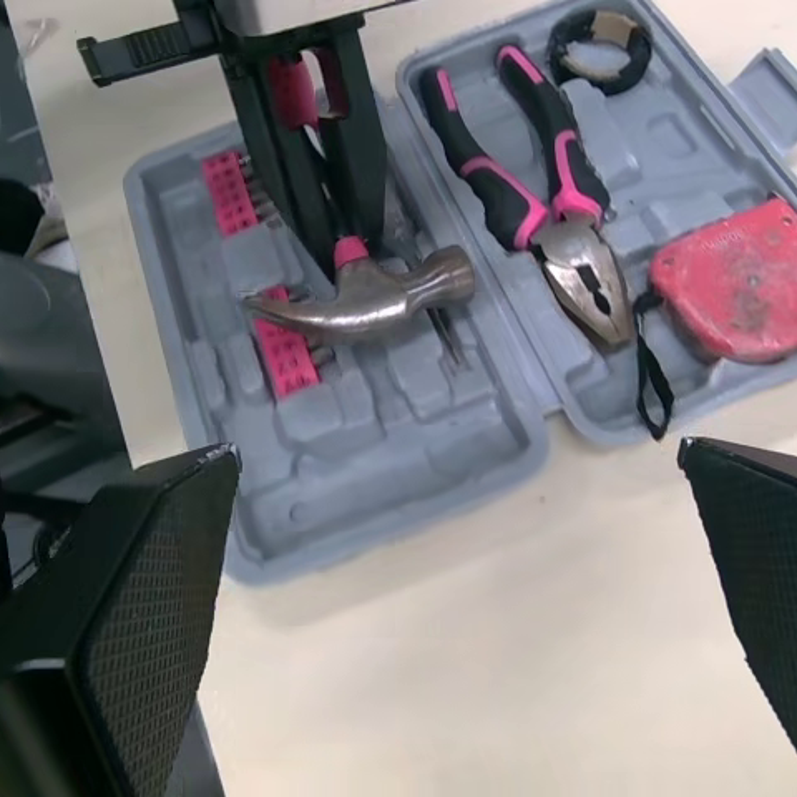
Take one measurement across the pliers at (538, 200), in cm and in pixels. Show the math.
Real size ≈ 4.8 cm
Endpoints: (486, 224), (595, 176)
Size in the image = sqrt((595 - 486)^2 + (224 - 176)^2) = 119 px
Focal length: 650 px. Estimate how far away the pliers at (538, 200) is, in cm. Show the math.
Depth = focal length * real size / size in the image = 650 * 4.8 / 119 = 26.2 cm
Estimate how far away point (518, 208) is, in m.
0.26
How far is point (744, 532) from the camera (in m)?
0.09
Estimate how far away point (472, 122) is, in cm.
29.1
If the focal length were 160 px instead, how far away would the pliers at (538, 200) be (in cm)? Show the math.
Depth = focal length * real size / size in the image = 160 * 4.8 / 119 = 6.5 cm
